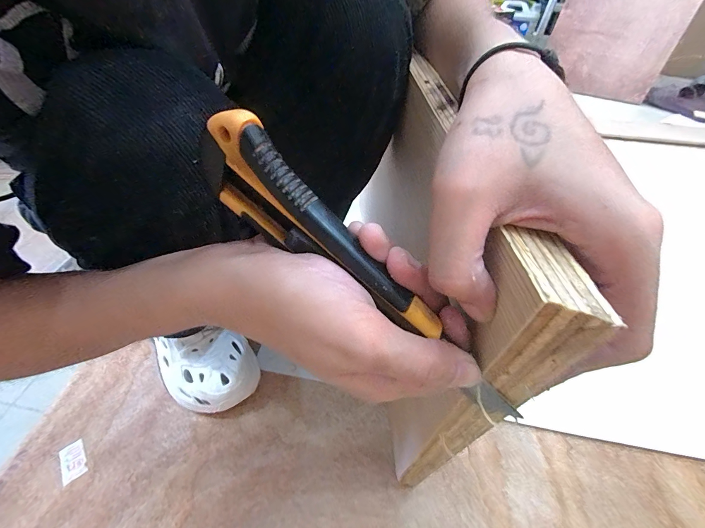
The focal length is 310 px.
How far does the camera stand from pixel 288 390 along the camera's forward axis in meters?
0.448

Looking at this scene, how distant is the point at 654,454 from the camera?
404mm

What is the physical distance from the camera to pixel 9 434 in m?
0.422

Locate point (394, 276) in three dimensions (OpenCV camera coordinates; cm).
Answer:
(1.8, 0.5, 12.9)

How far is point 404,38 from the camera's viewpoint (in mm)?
229

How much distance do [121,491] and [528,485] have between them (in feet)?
1.611

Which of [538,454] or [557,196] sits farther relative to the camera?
[538,454]

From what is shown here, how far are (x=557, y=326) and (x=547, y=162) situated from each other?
0.179ft

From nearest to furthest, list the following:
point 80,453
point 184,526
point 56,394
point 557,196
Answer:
point 557,196 < point 184,526 < point 80,453 < point 56,394

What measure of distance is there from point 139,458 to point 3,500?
149 millimetres

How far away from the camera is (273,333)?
11.3cm

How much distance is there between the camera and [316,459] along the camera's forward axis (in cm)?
39.0

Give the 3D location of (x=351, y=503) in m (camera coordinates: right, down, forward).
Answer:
(-0.001, 0.283, 0.362)

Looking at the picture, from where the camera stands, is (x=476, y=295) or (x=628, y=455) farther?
(x=628, y=455)

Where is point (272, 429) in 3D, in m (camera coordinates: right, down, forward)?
(-0.108, 0.223, 0.414)

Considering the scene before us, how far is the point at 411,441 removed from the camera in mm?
293

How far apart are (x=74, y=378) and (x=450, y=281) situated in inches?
23.16

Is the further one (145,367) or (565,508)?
(145,367)

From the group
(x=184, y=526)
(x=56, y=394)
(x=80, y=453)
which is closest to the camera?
(x=184, y=526)

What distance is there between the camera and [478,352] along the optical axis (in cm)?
13.5

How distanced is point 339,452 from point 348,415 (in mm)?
46

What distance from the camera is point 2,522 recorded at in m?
0.350

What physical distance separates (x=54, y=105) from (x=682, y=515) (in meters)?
0.708
